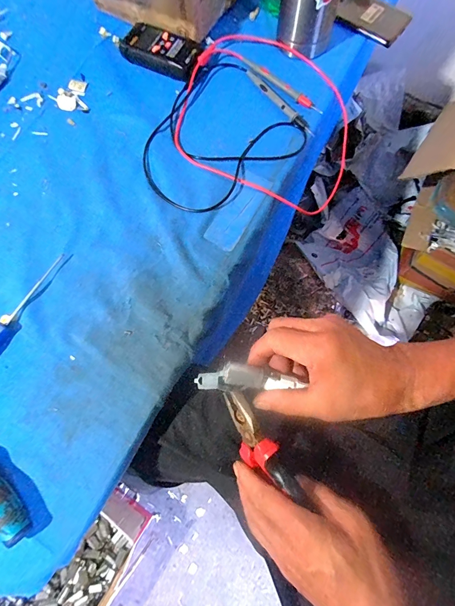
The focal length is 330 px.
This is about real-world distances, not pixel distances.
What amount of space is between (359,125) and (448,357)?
0.79 metres

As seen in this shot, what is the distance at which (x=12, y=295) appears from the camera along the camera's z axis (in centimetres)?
39.7

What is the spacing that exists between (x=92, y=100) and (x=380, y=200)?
2.755ft

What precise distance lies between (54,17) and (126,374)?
1.929 feet

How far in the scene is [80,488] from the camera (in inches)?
13.33

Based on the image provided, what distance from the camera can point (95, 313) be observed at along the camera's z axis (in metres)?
0.39

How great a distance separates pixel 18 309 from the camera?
39.1 cm

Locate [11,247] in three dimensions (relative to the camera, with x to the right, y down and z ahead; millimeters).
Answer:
(-272, -69, 421)

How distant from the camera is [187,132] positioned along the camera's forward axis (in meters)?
0.46

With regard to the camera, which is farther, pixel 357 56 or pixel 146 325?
pixel 357 56

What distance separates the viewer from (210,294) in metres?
0.39

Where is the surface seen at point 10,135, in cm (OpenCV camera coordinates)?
(-30.4, -23.6, 47.0)

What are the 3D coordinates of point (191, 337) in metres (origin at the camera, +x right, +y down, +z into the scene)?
(-0.041, 0.039, 0.381)

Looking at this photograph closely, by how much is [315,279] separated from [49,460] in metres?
0.83

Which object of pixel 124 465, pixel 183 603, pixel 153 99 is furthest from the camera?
pixel 183 603

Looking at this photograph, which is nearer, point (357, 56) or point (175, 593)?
point (357, 56)

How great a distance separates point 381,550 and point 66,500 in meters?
0.29

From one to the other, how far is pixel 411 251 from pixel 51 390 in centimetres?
87.1

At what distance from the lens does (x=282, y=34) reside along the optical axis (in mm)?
489

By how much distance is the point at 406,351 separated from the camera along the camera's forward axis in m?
0.30

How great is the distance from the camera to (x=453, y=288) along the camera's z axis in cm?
90.5

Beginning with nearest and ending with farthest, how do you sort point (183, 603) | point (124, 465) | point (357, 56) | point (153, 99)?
point (124, 465) → point (153, 99) → point (357, 56) → point (183, 603)

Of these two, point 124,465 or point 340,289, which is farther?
point 340,289
